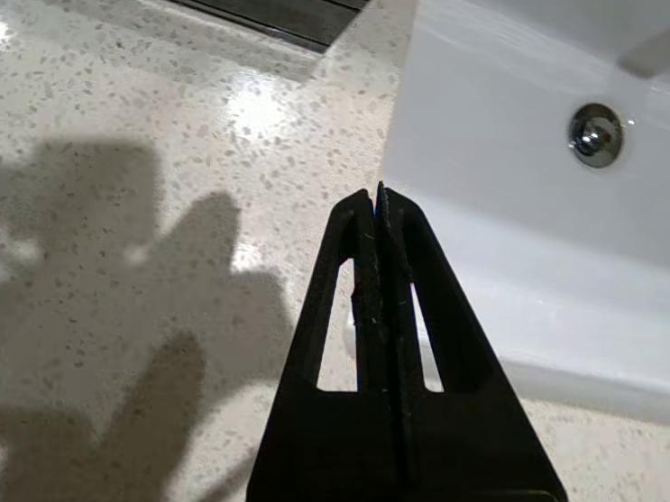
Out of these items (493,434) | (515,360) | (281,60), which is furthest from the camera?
(515,360)

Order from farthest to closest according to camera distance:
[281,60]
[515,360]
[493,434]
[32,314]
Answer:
[515,360]
[281,60]
[32,314]
[493,434]

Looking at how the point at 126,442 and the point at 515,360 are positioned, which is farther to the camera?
the point at 515,360

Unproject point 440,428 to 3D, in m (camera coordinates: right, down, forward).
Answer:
(0.014, 0.023, 0.078)

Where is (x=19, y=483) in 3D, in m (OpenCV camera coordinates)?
(-0.141, 0.104, 0.259)

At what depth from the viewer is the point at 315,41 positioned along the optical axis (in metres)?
0.289

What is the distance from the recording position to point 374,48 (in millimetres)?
314

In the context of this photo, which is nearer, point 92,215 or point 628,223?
point 92,215

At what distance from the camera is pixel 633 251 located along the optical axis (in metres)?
0.529

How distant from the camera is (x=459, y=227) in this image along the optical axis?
18.72 inches

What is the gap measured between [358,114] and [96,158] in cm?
13.4

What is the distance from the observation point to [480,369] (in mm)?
89

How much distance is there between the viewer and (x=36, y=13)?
0.867ft

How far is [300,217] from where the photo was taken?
0.985 ft

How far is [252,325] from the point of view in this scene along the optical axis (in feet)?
0.955

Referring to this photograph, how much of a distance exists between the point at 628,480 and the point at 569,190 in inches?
9.94

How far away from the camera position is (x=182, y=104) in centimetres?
28.3

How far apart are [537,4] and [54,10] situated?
360 mm

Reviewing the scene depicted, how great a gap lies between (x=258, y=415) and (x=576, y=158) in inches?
14.81

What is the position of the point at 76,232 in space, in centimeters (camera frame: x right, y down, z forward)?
(-11.9, -0.9, 26.7)

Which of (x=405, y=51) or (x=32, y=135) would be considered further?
(x=405, y=51)

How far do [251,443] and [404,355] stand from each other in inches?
8.70

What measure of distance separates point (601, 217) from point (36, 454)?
0.470 metres
